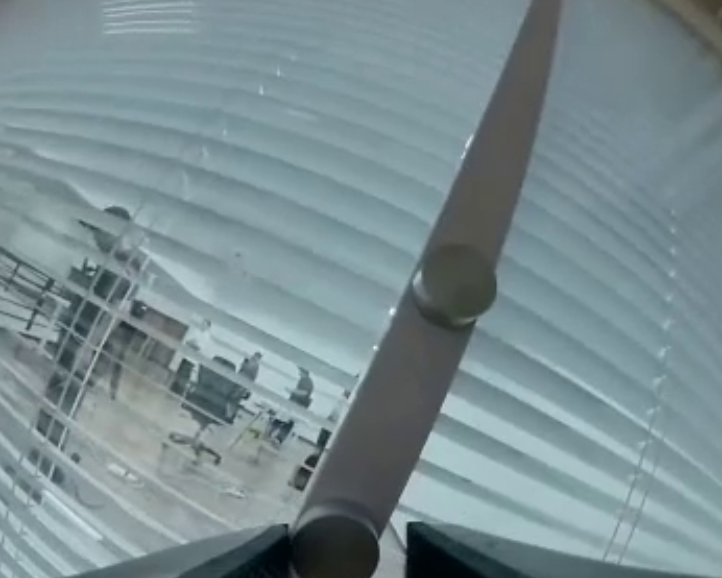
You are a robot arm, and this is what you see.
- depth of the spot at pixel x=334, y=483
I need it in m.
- 0.089 m
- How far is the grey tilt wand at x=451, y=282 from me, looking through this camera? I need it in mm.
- 110 mm
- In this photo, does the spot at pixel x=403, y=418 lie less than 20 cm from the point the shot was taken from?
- yes
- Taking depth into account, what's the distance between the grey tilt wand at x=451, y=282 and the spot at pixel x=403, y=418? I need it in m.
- 0.050 m
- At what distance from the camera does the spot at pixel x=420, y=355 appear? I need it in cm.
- 10.6 cm
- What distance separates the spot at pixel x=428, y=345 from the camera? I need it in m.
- 0.107 m
